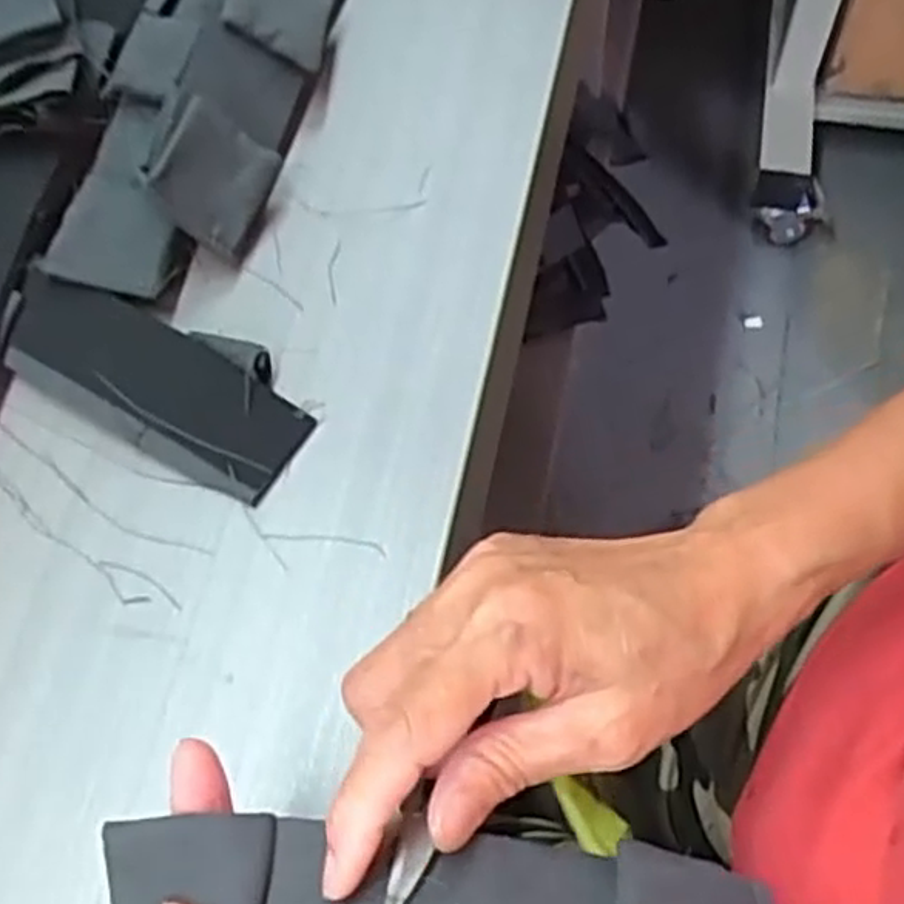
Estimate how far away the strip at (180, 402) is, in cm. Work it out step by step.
Endpoints: (18, 303), (294, 457)
True size ~ 12.3 cm
Size in pixels = sqrt((294 - 18)**2 + (457 - 303)**2) = 316 px
Focal length ~ 1010 px
Depth = focal length * true size / size in pixels = 1010 * 12.3 / 316 = 39.3 cm
